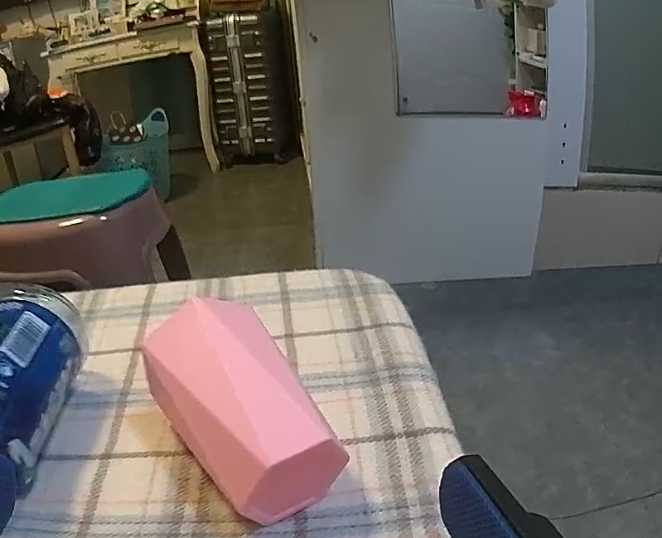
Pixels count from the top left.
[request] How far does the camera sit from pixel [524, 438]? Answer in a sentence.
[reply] The z-distance from the camera to pixel [524, 438] is 88.7cm.
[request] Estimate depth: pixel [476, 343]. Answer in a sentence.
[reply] Along the camera's viewing axis, pixel [476, 343] is 114.0cm out.
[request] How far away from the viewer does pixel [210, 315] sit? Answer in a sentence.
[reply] The camera depth at pixel [210, 315] is 23.0cm.
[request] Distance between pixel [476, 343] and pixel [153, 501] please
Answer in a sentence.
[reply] Going straight from pixel [476, 343] to pixel [153, 501] covers 102.4cm.
